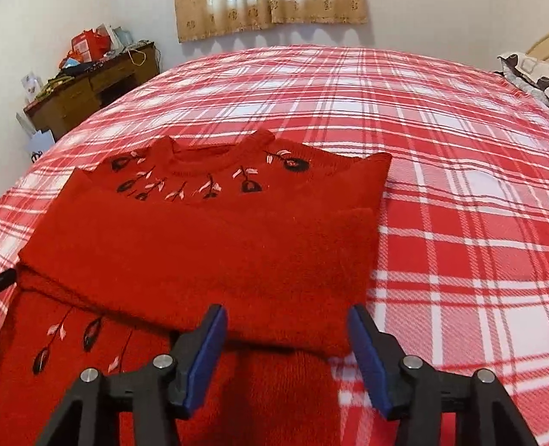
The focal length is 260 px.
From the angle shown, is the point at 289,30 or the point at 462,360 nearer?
the point at 462,360

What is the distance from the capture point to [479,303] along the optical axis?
5.20 inches

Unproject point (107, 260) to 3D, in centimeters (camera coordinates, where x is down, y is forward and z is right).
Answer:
(2.8, 18.3, -13.8)

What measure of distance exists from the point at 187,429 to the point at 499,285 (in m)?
0.223

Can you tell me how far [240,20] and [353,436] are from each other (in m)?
2.202

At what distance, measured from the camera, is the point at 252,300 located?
140 millimetres

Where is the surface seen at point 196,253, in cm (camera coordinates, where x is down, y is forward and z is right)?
(2.1, 17.6, -5.4)

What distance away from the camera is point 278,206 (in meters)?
0.208

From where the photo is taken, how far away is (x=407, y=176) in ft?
0.753

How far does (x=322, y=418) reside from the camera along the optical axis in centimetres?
9.8

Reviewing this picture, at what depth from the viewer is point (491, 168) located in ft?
0.744

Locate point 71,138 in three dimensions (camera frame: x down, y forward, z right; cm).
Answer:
(-23.7, 52.7, -54.7)

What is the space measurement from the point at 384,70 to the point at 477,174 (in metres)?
0.482

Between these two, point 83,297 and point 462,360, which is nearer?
point 462,360

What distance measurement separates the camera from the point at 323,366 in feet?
0.374

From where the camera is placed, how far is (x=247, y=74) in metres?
0.606

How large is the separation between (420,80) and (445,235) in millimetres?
517

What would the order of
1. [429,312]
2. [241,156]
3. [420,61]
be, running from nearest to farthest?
1. [429,312]
2. [241,156]
3. [420,61]

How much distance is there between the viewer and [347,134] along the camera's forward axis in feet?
0.968

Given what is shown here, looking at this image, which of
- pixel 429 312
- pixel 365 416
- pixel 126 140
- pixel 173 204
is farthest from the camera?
pixel 126 140

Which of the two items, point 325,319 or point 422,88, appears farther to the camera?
point 422,88

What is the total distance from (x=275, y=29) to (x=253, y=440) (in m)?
2.166

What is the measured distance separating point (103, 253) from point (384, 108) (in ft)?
1.329
